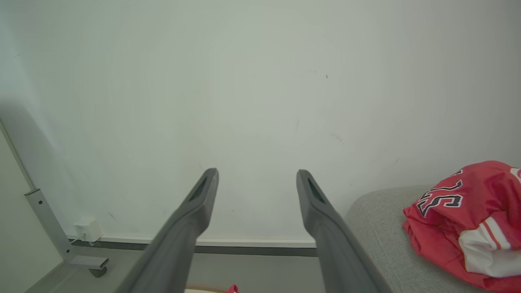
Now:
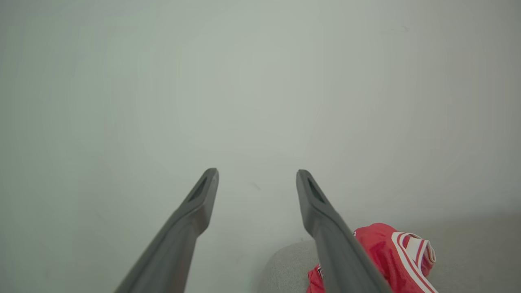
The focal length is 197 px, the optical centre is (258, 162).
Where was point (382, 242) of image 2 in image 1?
[500, 174]
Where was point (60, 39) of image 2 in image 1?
[156, 11]
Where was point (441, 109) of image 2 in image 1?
out of view
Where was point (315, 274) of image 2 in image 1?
[413, 209]
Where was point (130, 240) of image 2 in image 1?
[225, 185]
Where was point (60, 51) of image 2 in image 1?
[157, 22]
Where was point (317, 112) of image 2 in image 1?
[412, 46]
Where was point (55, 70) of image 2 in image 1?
[156, 40]
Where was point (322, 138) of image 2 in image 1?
[416, 77]
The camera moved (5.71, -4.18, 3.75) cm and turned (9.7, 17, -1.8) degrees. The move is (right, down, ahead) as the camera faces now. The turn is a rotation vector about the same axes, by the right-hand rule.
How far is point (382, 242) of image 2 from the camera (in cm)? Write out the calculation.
In image 1: (500, 174)
Lens distortion: too large to triangulate
Depth ~ 26.5 cm
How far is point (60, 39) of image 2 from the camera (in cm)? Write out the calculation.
In image 1: (156, 11)
Lens distortion: too large to triangulate
Depth ~ 43.6 cm
